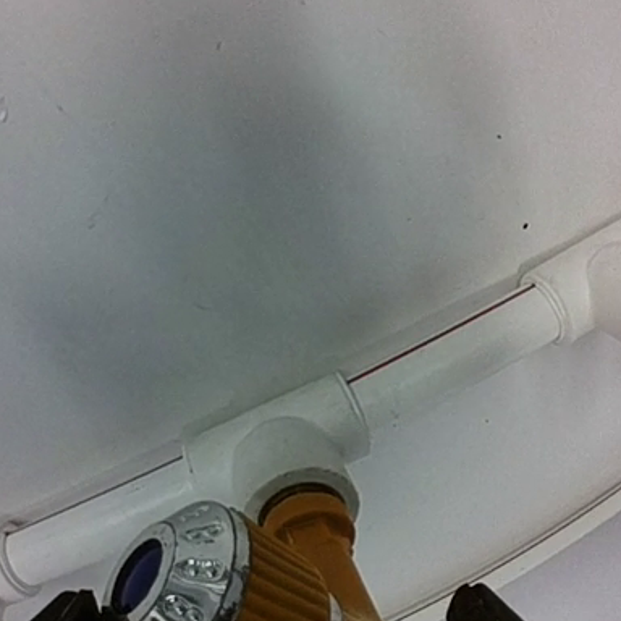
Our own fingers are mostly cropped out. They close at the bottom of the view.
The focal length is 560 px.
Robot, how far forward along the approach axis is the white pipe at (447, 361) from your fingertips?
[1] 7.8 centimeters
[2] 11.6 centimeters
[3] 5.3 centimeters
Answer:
2
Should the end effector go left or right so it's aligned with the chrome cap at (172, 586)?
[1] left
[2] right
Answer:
1
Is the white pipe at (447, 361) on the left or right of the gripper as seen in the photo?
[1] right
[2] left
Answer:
1
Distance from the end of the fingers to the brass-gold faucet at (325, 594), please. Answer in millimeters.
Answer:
9 millimeters
